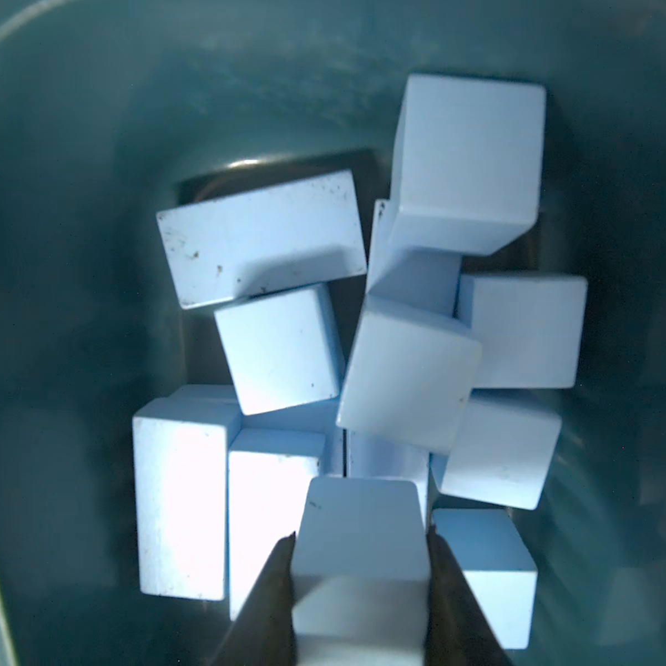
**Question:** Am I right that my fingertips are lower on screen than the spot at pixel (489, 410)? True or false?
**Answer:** True.

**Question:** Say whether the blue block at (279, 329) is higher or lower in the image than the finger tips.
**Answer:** Higher.

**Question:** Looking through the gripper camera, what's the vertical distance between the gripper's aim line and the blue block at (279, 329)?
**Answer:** Up by 4.4 centimetres.

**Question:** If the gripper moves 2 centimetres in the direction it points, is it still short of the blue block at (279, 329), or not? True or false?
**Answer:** True.

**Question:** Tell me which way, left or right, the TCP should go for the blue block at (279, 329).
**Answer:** Left.

